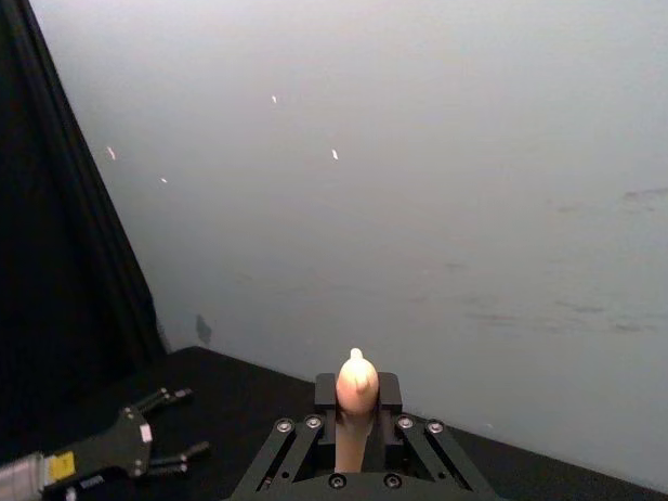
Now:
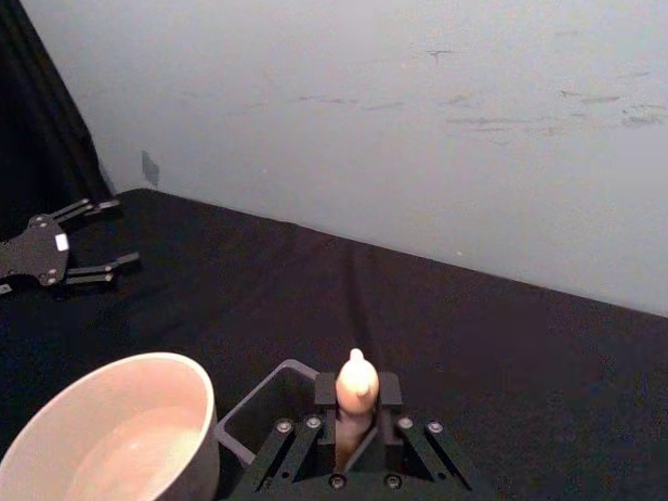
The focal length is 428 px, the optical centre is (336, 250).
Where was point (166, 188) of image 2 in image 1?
[217, 347]
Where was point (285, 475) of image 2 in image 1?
on the gripper
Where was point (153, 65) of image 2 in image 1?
[214, 251]
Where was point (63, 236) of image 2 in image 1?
[147, 427]
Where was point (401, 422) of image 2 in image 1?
on the gripper
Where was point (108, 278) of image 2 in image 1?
[184, 468]
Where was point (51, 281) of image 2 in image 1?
[137, 472]
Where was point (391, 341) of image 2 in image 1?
out of view
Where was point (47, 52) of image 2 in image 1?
[125, 234]
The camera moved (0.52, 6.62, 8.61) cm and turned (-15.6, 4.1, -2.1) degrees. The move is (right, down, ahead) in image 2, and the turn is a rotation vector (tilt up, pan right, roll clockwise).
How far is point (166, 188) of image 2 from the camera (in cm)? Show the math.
In image 1: (217, 347)
Lens distortion: small
With the camera's turn undone = (217, 347) rotated by (15.6, -4.1, 2.1) degrees = (185, 225)
Parallax in y = 225 - 188 = 37 px
Pixels from centre = 225 - 250 = -25 px
Depth = (focal length * move down - pixels from centre * move ahead) / parallax = (428 * 6.62 - (-25) * 8.61) / 37 = (2833.36 - (-215.25)) / 37 = 3048.61 / 37 = 82.4 cm
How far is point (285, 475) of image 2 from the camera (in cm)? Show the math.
In image 1: it moves with the camera, so can't triangulate
Depth by eye ≈ 11.4 cm
